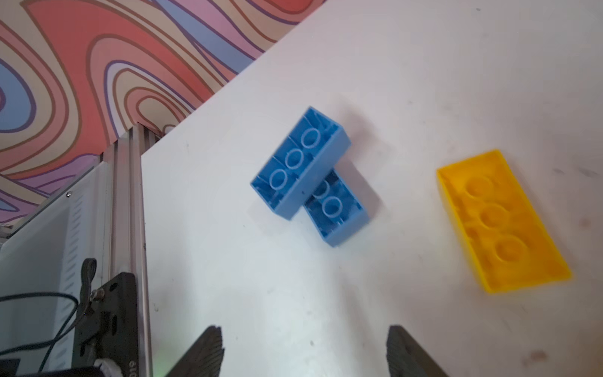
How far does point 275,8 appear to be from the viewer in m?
0.333

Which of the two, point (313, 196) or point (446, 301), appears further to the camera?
point (313, 196)

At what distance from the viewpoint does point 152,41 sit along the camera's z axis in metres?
0.309

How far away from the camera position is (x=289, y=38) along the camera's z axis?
11.36 inches

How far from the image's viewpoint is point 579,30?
16.3 centimetres

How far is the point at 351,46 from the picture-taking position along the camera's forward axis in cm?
24.3

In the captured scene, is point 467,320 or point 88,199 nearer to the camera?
point 467,320

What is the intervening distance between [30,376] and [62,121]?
11.64 inches

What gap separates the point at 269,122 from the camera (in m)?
0.250

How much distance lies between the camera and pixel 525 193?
0.141m

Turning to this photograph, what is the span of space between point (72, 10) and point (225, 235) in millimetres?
275

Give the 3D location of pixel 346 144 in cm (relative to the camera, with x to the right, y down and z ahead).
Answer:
(2.8, -2.6, 15.9)

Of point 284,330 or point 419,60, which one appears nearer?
point 284,330

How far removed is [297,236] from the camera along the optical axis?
188 millimetres

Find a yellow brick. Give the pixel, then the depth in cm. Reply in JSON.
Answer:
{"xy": [501, 222], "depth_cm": 12.3}

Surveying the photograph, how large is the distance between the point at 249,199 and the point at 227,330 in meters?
0.098

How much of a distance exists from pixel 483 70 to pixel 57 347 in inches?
17.59

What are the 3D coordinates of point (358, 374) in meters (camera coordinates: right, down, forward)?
(0.032, 0.098, 0.139)
